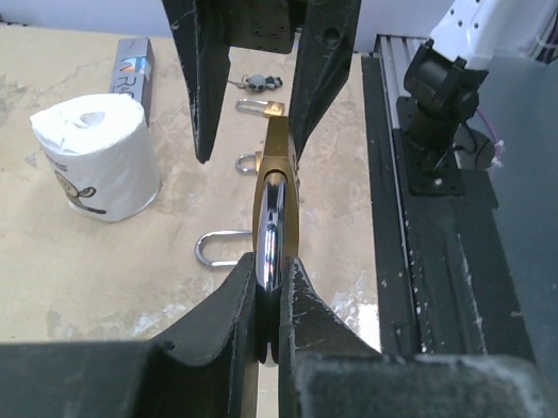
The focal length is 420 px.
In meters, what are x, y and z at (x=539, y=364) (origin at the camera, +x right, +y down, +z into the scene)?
(0.255, 0.152, 0.397)

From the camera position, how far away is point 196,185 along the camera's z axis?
53.8 cm

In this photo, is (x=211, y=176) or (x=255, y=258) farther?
(x=211, y=176)

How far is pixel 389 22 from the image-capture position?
0.751 m

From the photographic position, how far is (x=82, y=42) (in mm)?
736

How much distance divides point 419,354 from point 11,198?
1.938ft

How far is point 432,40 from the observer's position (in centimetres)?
46.7

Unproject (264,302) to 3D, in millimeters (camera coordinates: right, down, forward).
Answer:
(-3, 22, 99)

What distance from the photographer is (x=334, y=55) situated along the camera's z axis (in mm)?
196

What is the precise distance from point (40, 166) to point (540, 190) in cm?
66.1

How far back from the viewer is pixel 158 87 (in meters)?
0.661

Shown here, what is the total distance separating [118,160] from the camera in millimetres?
440

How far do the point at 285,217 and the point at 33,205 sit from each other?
1.569 feet

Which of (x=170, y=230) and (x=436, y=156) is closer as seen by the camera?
(x=170, y=230)

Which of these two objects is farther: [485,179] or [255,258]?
[485,179]

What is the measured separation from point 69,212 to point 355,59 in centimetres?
52.7

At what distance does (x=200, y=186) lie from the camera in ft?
1.760

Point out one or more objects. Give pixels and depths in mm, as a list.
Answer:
- white paper roll (97, 155): 421 mm
- padlock (273, 187): 138 mm
